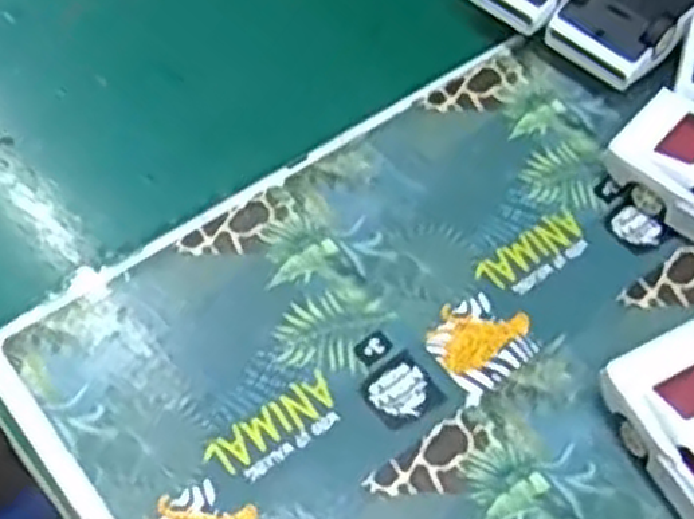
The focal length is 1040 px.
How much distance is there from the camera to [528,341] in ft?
1.48

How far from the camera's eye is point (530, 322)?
45.7 cm

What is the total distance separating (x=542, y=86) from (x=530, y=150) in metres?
0.04

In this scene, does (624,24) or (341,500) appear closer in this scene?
(341,500)

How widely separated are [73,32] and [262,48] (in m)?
0.10

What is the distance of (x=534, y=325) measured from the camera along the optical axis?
0.46 metres

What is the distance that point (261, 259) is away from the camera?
0.47 m

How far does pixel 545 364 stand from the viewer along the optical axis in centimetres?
44.6

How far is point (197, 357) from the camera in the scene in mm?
442

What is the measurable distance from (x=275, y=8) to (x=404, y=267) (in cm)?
17.1

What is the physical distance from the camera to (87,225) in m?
0.48

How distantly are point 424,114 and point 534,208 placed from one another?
75 millimetres

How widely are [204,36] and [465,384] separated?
0.757ft

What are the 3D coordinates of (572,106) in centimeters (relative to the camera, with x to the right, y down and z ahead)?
(11.4, -7.8, 52.6)

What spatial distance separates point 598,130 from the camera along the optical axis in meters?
0.52

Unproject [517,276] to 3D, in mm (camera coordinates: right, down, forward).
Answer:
(77, 8, 470)

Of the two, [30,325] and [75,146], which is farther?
[75,146]

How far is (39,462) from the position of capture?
41.2cm

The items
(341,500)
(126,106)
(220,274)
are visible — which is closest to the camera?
(341,500)

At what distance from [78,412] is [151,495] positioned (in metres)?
0.05

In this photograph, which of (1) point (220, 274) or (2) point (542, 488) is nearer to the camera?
(2) point (542, 488)

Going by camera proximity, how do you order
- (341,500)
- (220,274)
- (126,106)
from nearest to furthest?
1. (341,500)
2. (220,274)
3. (126,106)

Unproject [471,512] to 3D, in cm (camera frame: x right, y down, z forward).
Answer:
(4.9, 10.0, 40.9)
